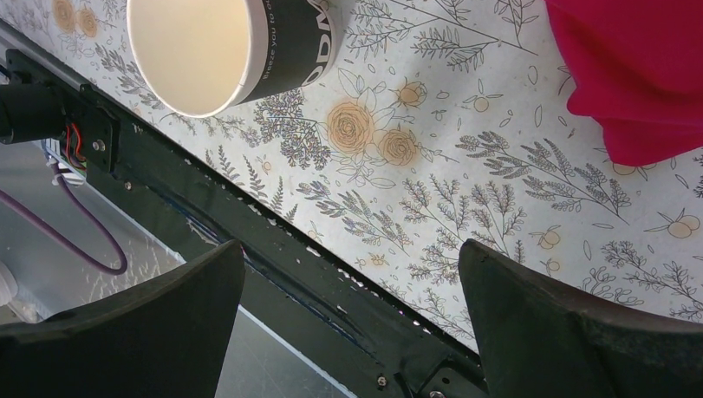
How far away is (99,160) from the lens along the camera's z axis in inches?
17.27

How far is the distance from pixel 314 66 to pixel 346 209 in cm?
11.8

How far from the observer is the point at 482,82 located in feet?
0.78

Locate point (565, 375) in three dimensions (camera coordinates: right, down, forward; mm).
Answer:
(43, 35, 74)

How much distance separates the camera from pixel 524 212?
24.9 centimetres

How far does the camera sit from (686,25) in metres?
0.16

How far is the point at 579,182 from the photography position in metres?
0.23

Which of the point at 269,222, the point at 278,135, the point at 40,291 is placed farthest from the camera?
the point at 40,291

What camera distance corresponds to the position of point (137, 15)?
20.5 cm

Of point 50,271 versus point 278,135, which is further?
point 50,271

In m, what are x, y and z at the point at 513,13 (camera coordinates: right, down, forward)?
(0.095, -0.109, 0.217)

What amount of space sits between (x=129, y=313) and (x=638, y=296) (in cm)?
27.8

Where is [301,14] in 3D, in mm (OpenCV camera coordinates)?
(-29, -107, 217)

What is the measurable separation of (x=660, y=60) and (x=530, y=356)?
16.6cm

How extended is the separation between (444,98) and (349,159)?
0.285 feet

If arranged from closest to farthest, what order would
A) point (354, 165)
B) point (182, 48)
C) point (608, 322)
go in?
1. point (608, 322)
2. point (182, 48)
3. point (354, 165)

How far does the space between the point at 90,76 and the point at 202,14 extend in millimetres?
305

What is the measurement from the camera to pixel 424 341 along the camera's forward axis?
1.033 feet

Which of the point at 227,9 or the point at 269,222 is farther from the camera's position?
the point at 269,222

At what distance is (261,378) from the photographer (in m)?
0.43

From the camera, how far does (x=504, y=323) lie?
0.10 metres

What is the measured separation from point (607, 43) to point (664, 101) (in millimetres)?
38

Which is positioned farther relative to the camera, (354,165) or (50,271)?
(50,271)
